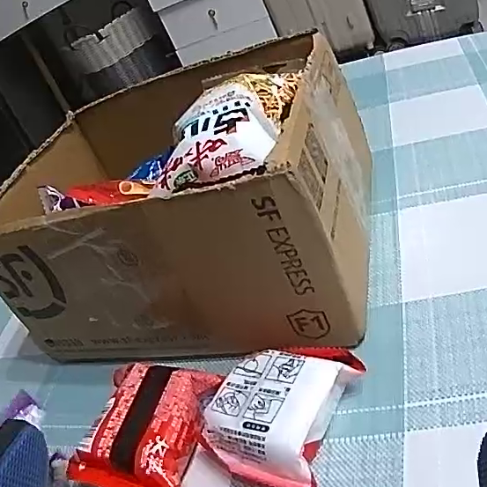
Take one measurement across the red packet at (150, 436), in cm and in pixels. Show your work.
True size ≈ 5.1 cm
Edge pixels: (96, 420), (196, 451)
Size in the image = sqrt((196 - 96)^2 + (451 - 420)^2) = 105 px
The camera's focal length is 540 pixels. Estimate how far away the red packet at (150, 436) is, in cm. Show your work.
Distance = focal length * true size / size in the image = 540 * 5.1 / 105 = 26.2 cm
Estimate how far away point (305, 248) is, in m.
0.23
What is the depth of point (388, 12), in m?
1.73
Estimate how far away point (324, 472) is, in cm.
22.8
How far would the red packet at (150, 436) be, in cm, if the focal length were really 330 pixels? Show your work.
Distance = focal length * true size / size in the image = 330 * 5.1 / 105 = 16.0 cm
